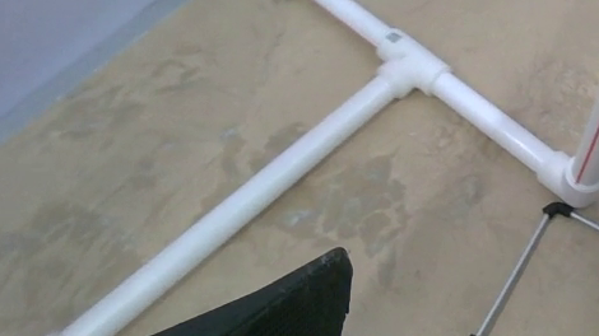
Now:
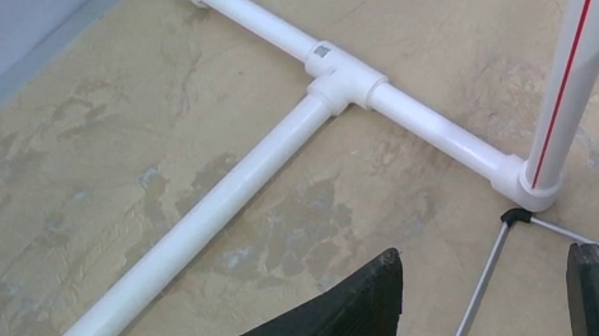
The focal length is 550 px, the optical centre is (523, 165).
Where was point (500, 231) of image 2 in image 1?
[540, 221]
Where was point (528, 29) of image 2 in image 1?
[586, 37]
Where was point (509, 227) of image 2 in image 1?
[549, 219]
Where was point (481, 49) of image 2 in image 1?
[540, 50]
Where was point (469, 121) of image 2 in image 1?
[522, 117]
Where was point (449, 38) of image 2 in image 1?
[511, 38]
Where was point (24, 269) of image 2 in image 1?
[116, 204]
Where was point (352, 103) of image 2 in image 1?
[416, 88]
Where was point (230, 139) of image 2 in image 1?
[302, 109]
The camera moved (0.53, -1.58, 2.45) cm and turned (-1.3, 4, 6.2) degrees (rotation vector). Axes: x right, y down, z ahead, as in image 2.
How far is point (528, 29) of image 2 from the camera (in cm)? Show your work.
Match in image 1: (586, 37)
Lens distortion: small
Without the rotation = (586, 37) rotated by (1.3, -4, -6.2) degrees = (533, 20)
Parallax in y = 20 - 29 = -9 px, too small to triangulate
Depth ≈ 53.4 cm
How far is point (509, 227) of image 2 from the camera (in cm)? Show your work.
Match in image 1: (549, 219)
Lens distortion: small
Without the rotation = (549, 219) rotated by (1.3, -4, -6.2) degrees = (516, 205)
Parallax in y = 205 - 227 = -22 px
Pixels from centre = 205 - 165 = 40 px
Depth = (focal length · move down - pixels from centre · move ahead) / parallax = (550 · (-1.58) - 40 · 2.45) / (-22) = (-869 - 98) / (-22) = -967 / (-22) = 44.0 cm
